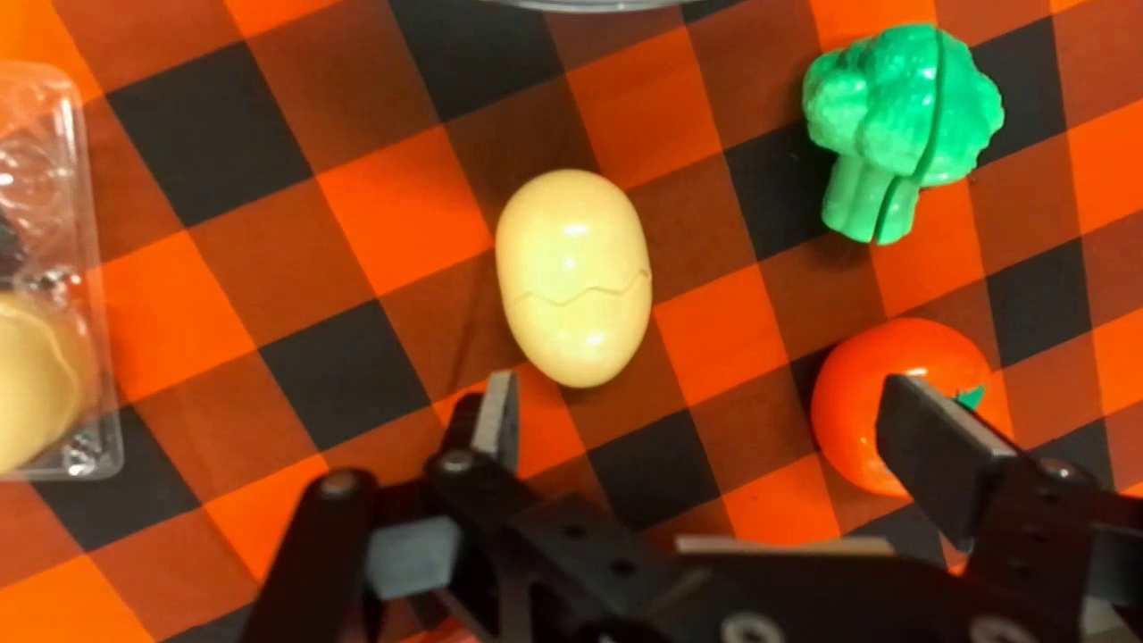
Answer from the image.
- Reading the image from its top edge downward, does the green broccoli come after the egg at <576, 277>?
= no
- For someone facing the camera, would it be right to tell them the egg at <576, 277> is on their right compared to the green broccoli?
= yes
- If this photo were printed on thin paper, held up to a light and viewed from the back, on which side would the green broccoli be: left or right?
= left
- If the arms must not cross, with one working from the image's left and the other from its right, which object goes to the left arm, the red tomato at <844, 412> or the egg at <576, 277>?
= the egg
